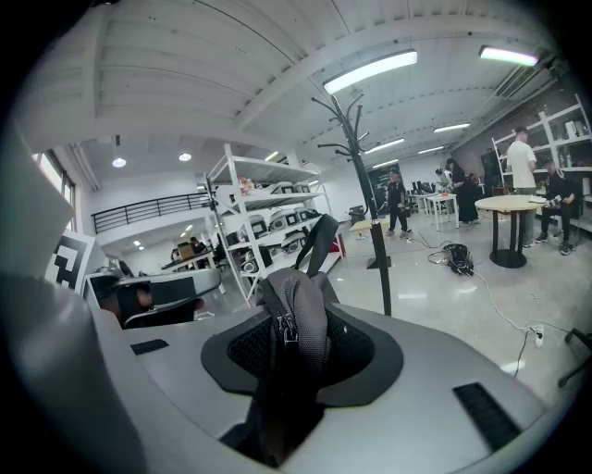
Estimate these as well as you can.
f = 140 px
[request] If I'm looking through this camera, how far away is pixel 235,185? Spell it out.
[reply] one hundred thirteen centimetres
[request] Report the depth value at pixel 401,257. Spell it out.
[reply] two hundred five centimetres
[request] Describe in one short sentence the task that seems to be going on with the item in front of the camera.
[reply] A dark fabric bag or strap-like item seems to be being handled, perhaps to hang it on the rack.
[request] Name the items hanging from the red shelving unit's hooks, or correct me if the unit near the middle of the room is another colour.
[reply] The shelving unit is white, not red.
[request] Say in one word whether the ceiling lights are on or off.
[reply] On
